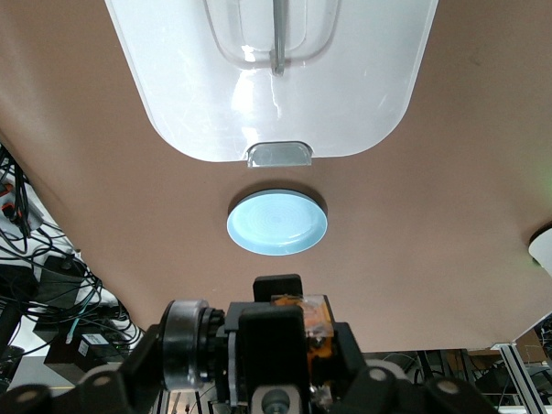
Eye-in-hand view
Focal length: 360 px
What's the distance to pixel (228, 26) from the camera position? [centimeters] Number only.
=> 26.1
i need the depth for pixel (294, 302)
[centimeters] Number only.
=> 14.9
What's the distance from my viewpoint to pixel (36, 33)? [centimeters] Number only.
=> 40.3
